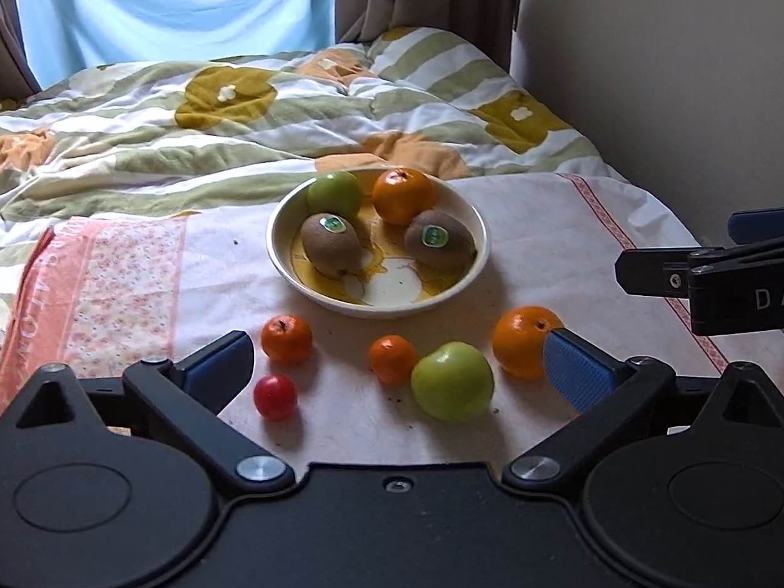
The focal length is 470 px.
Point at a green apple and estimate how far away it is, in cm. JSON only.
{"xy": [452, 380], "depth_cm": 29.2}
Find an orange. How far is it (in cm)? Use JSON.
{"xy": [522, 329], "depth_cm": 32.8}
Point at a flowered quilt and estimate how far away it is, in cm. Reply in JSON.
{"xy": [171, 138], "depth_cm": 93.4}
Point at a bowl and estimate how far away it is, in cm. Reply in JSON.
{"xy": [393, 287], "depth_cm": 40.5}
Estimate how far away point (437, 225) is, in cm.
40.5
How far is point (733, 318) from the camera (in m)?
0.106
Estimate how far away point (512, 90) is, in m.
1.138
